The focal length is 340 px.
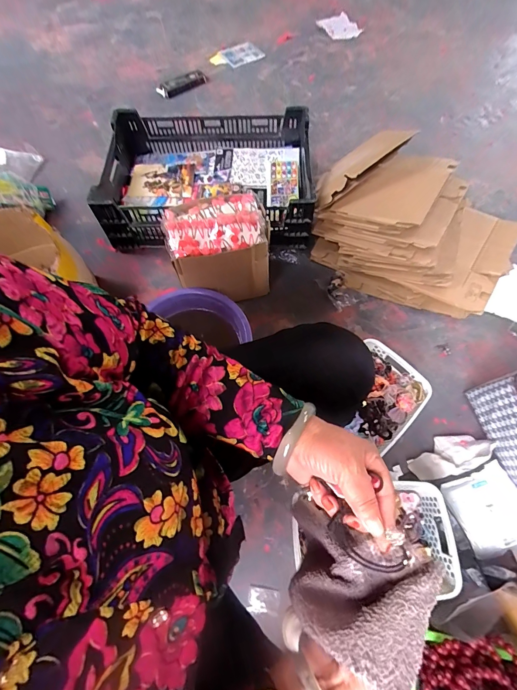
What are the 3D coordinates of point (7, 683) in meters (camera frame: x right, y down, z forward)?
(-0.108, 0.145, 0.145)

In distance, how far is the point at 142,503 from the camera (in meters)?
0.23

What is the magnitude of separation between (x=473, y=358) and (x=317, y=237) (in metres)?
0.55

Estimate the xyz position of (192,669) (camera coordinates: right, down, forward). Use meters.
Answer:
(-0.047, 0.227, 0.236)

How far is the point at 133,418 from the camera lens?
0.824 feet

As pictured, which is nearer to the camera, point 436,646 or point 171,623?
point 171,623

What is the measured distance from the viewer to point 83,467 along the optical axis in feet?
0.64

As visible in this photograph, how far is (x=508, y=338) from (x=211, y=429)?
0.94 metres

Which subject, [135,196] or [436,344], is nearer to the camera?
[436,344]

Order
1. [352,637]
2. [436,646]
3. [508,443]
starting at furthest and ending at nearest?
[508,443] > [436,646] > [352,637]

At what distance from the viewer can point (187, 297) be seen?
2.837ft

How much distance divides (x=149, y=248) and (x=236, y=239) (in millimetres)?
420

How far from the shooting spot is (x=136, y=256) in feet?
3.50

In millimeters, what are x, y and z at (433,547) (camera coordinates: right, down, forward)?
(352, 407, 679)

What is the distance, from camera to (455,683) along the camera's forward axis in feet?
1.79

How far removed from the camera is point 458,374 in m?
0.89

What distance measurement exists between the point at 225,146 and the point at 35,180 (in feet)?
2.40

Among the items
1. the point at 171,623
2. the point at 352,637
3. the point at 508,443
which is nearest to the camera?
the point at 171,623

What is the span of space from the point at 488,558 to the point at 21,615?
84.2cm

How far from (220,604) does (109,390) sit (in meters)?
0.39

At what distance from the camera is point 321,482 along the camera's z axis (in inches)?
12.44

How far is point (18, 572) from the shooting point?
158mm

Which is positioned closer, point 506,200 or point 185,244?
point 185,244
